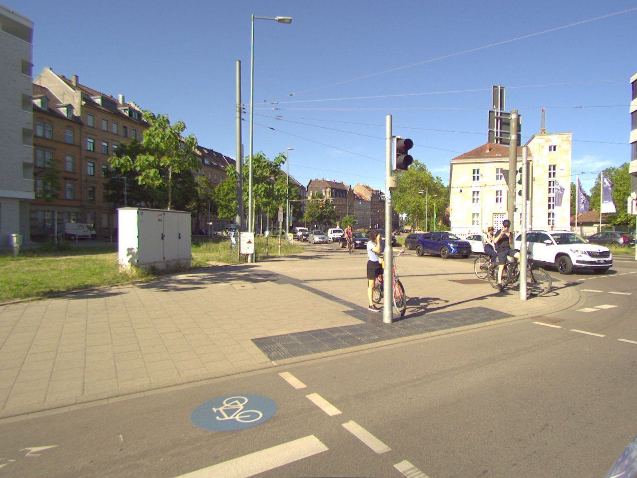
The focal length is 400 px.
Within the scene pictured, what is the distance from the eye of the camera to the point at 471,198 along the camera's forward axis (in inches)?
2498

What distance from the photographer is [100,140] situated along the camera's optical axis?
198 ft

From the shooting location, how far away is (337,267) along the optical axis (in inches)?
577

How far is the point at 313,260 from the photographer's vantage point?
17778mm

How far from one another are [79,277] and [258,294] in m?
5.50

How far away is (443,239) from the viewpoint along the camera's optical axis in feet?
78.5

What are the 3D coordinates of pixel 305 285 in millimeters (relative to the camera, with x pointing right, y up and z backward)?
(-307, -1136, -10098)

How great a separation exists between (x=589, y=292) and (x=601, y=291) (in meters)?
0.32

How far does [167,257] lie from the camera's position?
1249cm

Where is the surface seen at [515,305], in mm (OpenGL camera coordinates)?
(4144, -1340, -8133)

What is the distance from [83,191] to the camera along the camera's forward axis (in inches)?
2267

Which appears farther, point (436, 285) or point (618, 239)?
point (618, 239)

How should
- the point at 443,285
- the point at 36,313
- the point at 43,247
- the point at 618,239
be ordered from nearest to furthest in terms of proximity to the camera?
1. the point at 36,313
2. the point at 443,285
3. the point at 43,247
4. the point at 618,239

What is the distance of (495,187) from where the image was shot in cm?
6223

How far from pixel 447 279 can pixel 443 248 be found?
12.6 metres

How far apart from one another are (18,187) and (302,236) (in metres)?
32.5

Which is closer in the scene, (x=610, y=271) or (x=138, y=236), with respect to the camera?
(x=138, y=236)

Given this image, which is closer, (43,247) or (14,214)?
(43,247)

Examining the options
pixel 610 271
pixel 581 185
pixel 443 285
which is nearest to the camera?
pixel 443 285

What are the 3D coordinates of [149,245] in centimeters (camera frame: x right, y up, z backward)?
(-490, -17, -1171)

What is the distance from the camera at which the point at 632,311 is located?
7.52 metres

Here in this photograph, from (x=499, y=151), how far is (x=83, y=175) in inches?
2486

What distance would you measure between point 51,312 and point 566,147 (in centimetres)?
6727
